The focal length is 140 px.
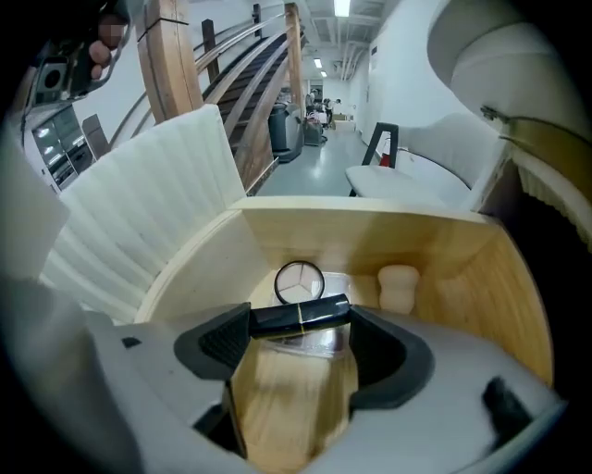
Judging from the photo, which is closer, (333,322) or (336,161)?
(333,322)

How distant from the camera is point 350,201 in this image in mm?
92

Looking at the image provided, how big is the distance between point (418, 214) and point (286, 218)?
95 millimetres

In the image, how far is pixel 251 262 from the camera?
0.418ft

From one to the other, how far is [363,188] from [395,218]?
0.420m

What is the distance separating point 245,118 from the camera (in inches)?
38.61

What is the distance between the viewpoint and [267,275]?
15.6 cm

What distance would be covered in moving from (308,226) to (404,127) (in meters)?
0.741

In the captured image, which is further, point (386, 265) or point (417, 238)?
point (386, 265)

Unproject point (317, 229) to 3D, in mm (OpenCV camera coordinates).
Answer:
(13, -6, 104)

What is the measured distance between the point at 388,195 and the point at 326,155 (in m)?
1.831

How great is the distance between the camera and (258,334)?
0.267 feet

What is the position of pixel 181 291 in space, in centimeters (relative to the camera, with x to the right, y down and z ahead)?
(-7.5, 3.4, 6.9)

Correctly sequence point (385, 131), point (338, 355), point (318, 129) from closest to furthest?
point (338, 355), point (385, 131), point (318, 129)

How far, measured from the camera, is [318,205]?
0.299ft

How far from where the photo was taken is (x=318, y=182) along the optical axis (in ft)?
4.466

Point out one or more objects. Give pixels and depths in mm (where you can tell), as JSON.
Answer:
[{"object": "round compact", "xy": [298, 282], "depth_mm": 127}, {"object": "beige puff", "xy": [398, 288]}, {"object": "flat makeup case", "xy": [326, 341], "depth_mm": 113}]

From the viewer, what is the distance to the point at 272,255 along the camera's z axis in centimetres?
13.8
